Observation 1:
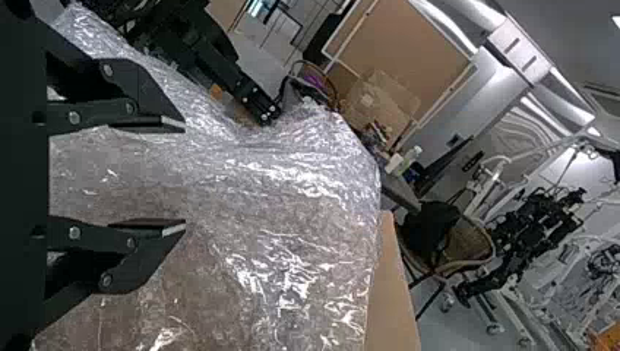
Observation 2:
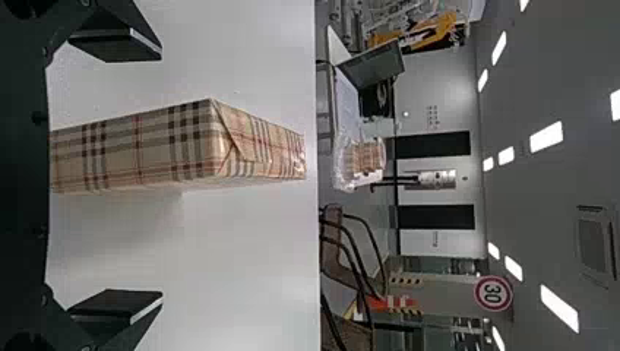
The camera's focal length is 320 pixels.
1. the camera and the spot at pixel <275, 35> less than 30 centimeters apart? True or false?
False
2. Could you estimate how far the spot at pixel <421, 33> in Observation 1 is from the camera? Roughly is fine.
About 324 centimeters
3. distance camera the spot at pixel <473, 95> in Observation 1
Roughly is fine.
About 484 centimeters
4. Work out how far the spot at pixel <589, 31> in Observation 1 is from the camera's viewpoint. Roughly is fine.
About 327 centimeters
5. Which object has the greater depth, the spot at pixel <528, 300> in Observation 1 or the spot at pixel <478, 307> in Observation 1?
The spot at pixel <528, 300> in Observation 1
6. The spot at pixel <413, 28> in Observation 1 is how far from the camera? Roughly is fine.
About 321 centimeters
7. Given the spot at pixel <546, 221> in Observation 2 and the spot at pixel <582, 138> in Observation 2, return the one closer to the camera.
The spot at pixel <582, 138> in Observation 2
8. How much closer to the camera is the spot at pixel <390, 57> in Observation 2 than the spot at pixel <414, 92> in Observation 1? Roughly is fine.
230 centimeters
